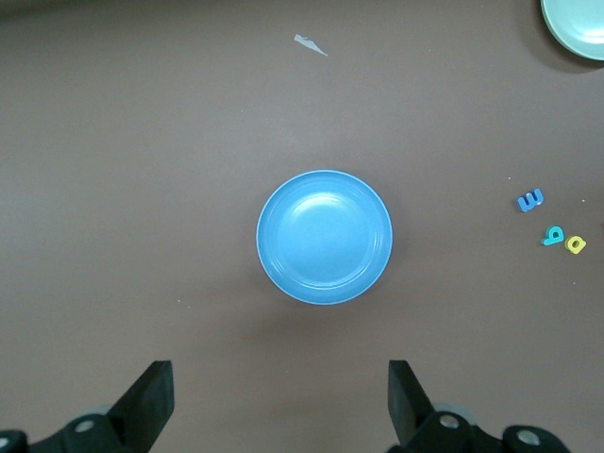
Tell me whether the hand should shift up or down, as the wrist camera sees it, to point at the round mid-blue plate at <324, 235>.

up

Forward gap along the approach axis between gripper tips and the round mid-blue plate at <324, 235>, in millimetres? Number only.

390

What's the horizontal offset of the round mid-blue plate at <324, 235> from the tool tip in this view, in millimetres?

right by 38

